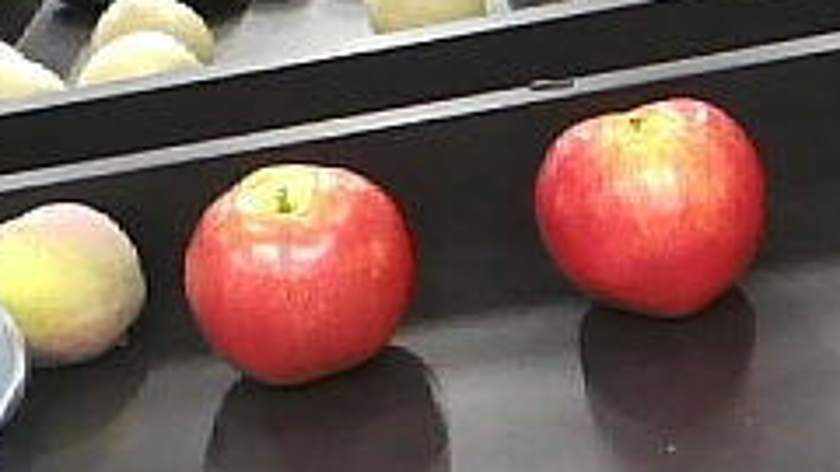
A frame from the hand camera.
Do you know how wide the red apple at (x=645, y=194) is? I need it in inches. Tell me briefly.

Somewhere near 4 in.

